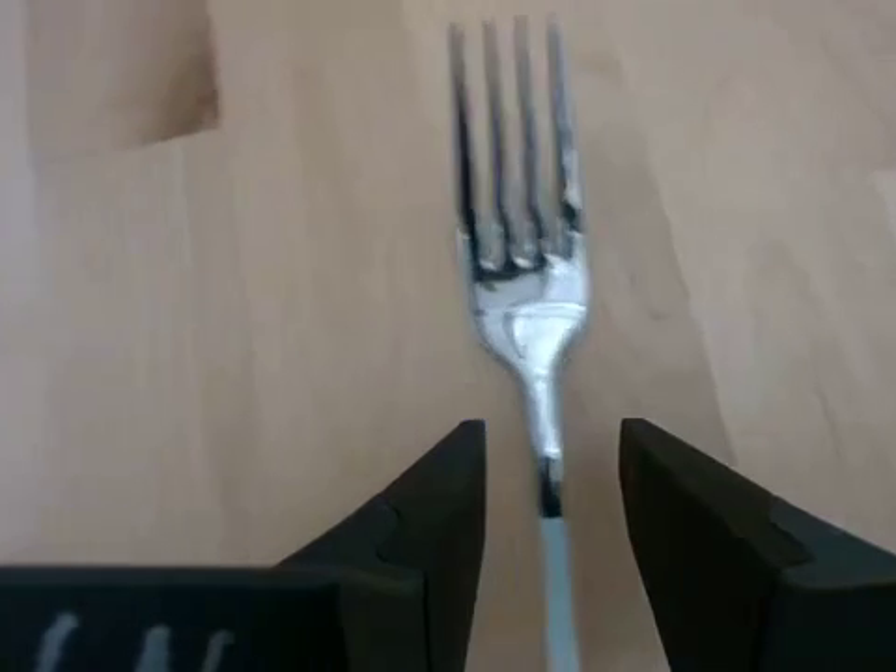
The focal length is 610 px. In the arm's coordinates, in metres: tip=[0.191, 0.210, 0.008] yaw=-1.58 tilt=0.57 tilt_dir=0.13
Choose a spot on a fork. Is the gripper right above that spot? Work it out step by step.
Fork: pixel (523, 223)
Spot straight below the gripper: (553, 442)
Gap right in the image ≈ -0.005 m
Gap up in the image ≈ 0.048 m
Image right, in the arm's axes = (cos(yaw), sin(yaw)) = (cos(-1.58), sin(-1.58)) = (-0.009, -1.000)
Image up, in the arm's axes = (-sin(yaw), cos(yaw)) = (1.000, -0.009)
Move = gap right × image right + gap up × image up = -0.005 × (-0.009, -1.000) + 0.048 × (1.000, -0.009) = (0.048, 0.005) m
Goal = tip + move = (0.191, 0.210) + (0.048, 0.005) = (0.239, 0.215) m
Length of the move = √(0.048² + 0.005²) = 0.048 m
Lined up (within 0.02 m)? 0.048 ≥ 0.02, so no
